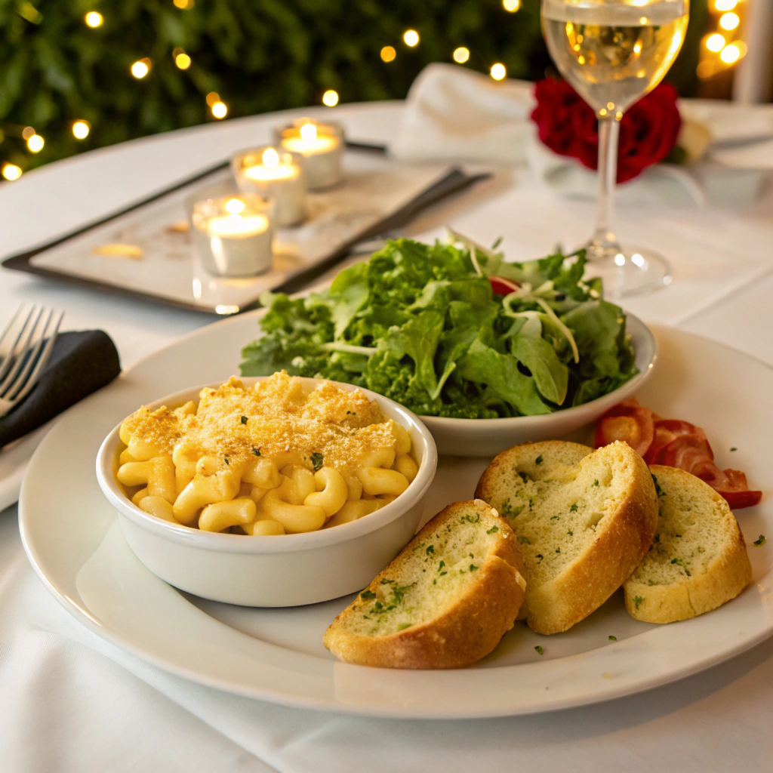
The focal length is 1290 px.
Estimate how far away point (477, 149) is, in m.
0.92
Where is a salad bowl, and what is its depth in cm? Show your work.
Location: (542, 424)
Edges: (438, 452), (655, 361)
Span in pixels = √((655 − 438)² + (452 − 361)²) = 235 px
Real span ≈ 10.3 cm
Depth = focal length × real span / span in pixels = 1290 × 10.3 / 235 = 56.5 cm
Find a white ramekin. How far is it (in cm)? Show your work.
Location: (272, 554)
Edges: (129, 543), (417, 526)
Span in pixels = √((417 − 129)² + (543 − 526)²) = 289 px
Real span ≈ 10.7 cm
Depth = focal length × real span / span in pixels = 1290 × 10.7 / 289 = 47.8 cm
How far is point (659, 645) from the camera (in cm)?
45.0
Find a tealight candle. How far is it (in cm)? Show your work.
Location: (234, 234)
Edges: (220, 198), (252, 275)
Span in pixels = √((252 − 220)² + (275 − 198)²) = 83 px
Real span ≈ 4.8 cm
Depth = focal length × real span / span in pixels = 1290 × 4.8 / 83 = 74.6 cm
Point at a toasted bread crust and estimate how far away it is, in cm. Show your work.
Location: (456, 620)
Edges: (349, 663), (522, 564)
Span in pixels = √((522 − 349)² + (663 − 564)²) = 199 px
Real span ≈ 6.9 cm
Depth = focal length × real span / span in pixels = 1290 × 6.9 / 199 = 44.7 cm
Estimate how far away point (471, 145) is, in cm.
92.3
